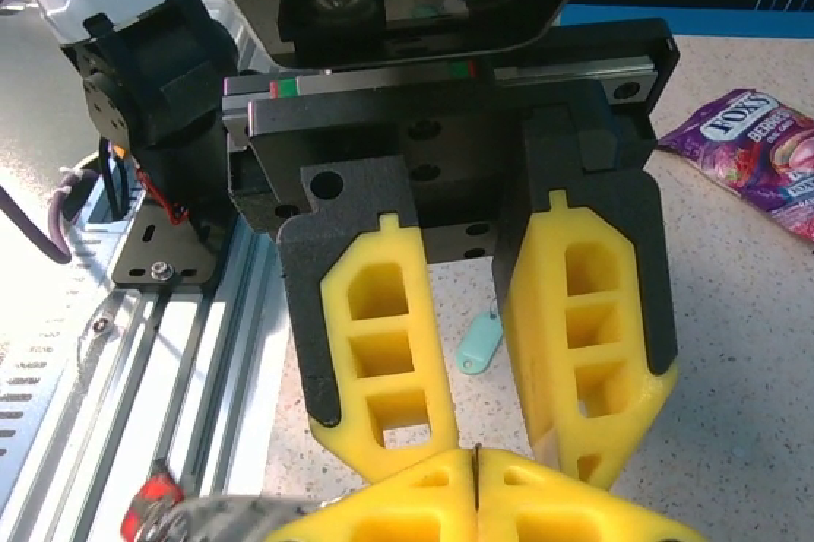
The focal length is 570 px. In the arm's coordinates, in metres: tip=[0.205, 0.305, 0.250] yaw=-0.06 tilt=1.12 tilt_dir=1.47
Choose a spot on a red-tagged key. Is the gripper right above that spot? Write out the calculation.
Red-tagged key: pixel (161, 494)
Spot straight below the gripper: below the image
Gap right in the image ≈ -0.154 m
Gap up in the image ≈ 0.064 m
Image right, in the arm's axes = (cos(yaw), sin(yaw)) = (cos(-0.06), sin(-0.06)) = (0.998, -0.060)
Image up, in the arm's axes = (-sin(yaw), cos(yaw)) = (0.060, 0.998)
Move = gap right × image right + gap up × image up = -0.154 × (0.998, -0.060) + 0.064 × (0.060, 0.998) = (-0.150, 0.073) m
Target = tip + move = (0.205, 0.305) + (-0.150, 0.073) = (0.055, 0.378) m
Length of the move = √((-0.150)² + 0.073²) = 0.167 m
Lined up (within 0.02 m)? 0.167 ≥ 0.02, so no
